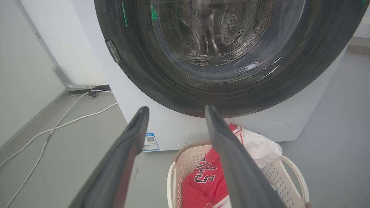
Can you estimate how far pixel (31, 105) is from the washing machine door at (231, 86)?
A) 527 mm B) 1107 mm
B)
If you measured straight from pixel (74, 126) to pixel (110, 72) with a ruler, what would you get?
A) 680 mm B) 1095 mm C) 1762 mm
A)
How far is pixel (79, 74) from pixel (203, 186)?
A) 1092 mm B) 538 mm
A)
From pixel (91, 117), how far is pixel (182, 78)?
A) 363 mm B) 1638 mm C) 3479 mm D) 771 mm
D)
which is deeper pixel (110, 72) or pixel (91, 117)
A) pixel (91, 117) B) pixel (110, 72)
A)
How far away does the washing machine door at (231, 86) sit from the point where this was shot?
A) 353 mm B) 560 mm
A)
